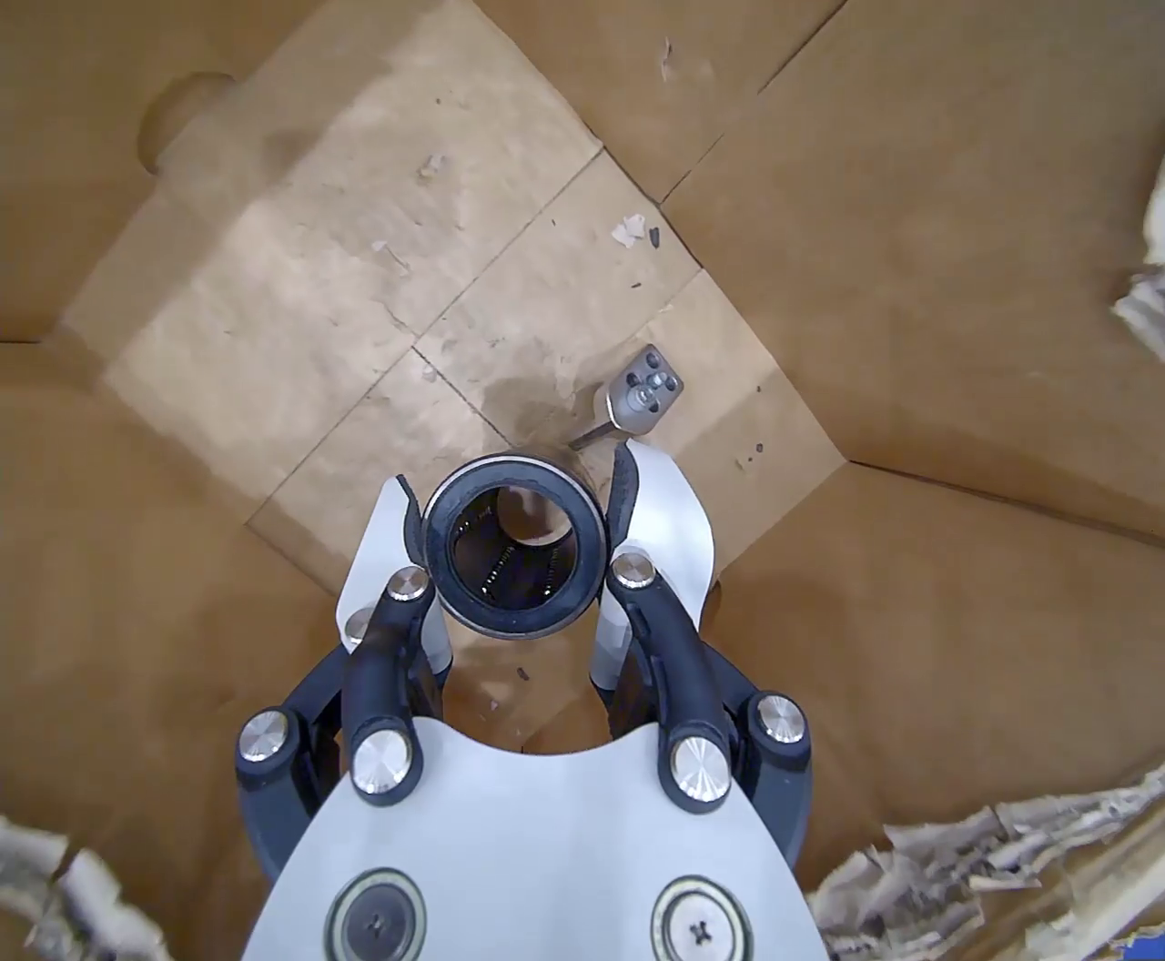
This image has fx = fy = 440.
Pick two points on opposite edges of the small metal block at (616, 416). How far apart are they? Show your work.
Actual size ≈ 5.3 cm
Edge pixels: (578, 450), (671, 368)
Apparent size = √((671 - 578)² + (450 - 368)²) = 124 px
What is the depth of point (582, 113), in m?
0.161
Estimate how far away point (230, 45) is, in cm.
13.8
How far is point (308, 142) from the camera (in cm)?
16.2
